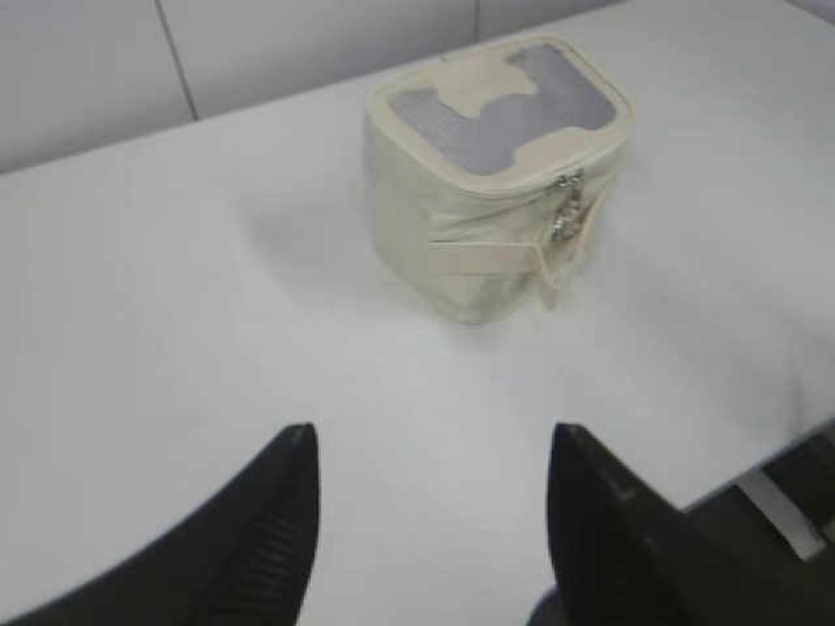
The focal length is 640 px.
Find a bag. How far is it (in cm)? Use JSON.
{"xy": [493, 142], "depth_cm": 37.9}
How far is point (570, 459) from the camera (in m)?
0.103
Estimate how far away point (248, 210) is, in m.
0.534
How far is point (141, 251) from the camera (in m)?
0.503
